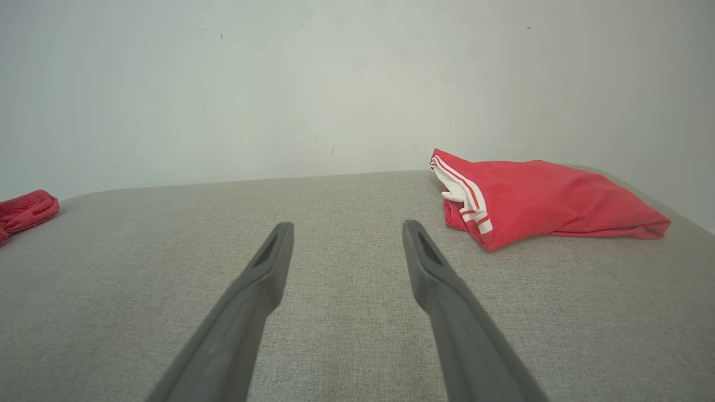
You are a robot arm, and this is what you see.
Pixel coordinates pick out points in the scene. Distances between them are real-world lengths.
How far are pixel <54, 218> and pixel <130, 213> from each other? 17.1 centimeters
What's the distance from my viewpoint to pixel <595, 201>? 26.2 centimeters
Tell me the distance from the viewpoint to pixel <587, 33>. 45.8 centimeters
Estimate the distance between the camera and pixel <399, 329>. 19.9 centimeters
So is pixel <54, 218> further from the camera than 100 centimeters, would you say? Yes or no? No
From the camera, how far is pixel <476, 245>? 26.3 centimeters
Camera-to-pixel <484, 177> range? 31.8 centimeters
Not the pixel distance, the real one: how far is pixel <484, 177> from pixel <476, 245>? 9.7 centimeters
